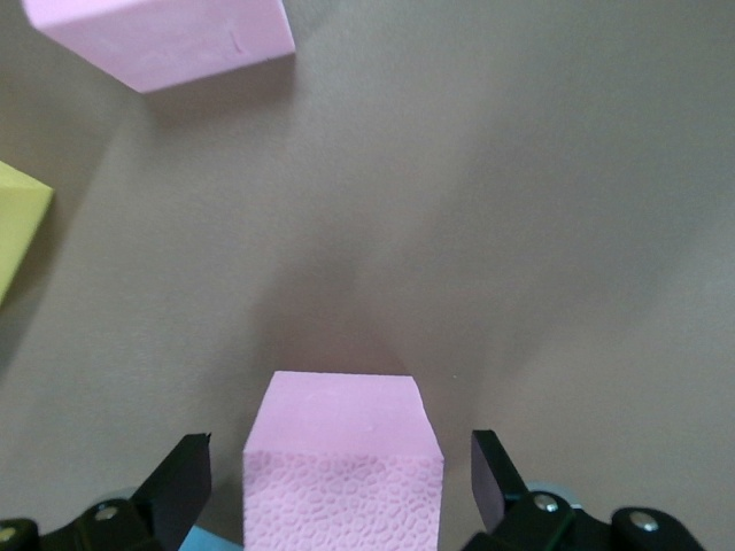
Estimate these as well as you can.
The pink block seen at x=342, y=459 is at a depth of 126 mm.
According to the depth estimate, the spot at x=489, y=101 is 176 mm from the camera.
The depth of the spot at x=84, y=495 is 192 mm.
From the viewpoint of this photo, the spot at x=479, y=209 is 182 mm away.
